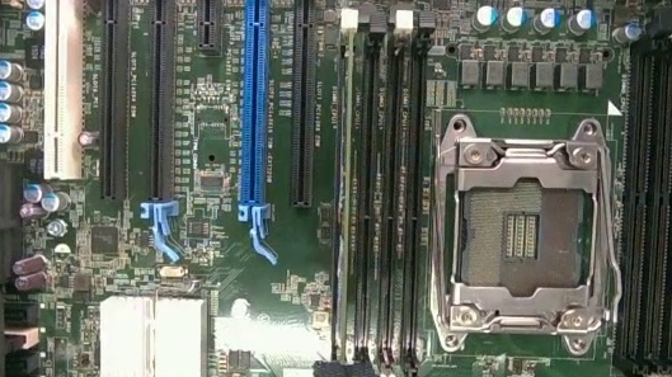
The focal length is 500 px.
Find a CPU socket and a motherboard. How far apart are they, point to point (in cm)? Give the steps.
CPU socket: at (522, 254), depth ≈ 21.7 cm
Motherboard: at (337, 127), depth ≈ 21.7 cm
Gap across the image ≈ 9.8 cm
Depth gap = 21.7 - 21.7 = 0.0 cm
Distance = sqrt(gap across the image^2 + depth gap^2) = sqrt(9.8^2 + 0.0^2) = 9.8 cm
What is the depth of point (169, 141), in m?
0.22
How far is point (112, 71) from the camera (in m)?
0.21
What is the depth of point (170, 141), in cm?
21.8
